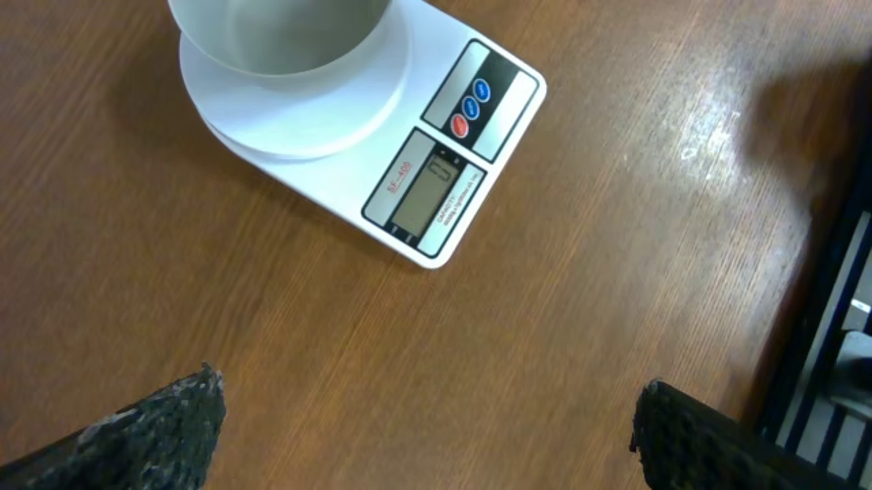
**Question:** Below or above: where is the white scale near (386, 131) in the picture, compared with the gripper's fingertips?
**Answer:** above

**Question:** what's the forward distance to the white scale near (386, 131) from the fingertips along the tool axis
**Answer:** 214 mm

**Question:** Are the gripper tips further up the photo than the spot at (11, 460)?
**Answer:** yes

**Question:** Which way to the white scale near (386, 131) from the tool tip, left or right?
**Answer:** left

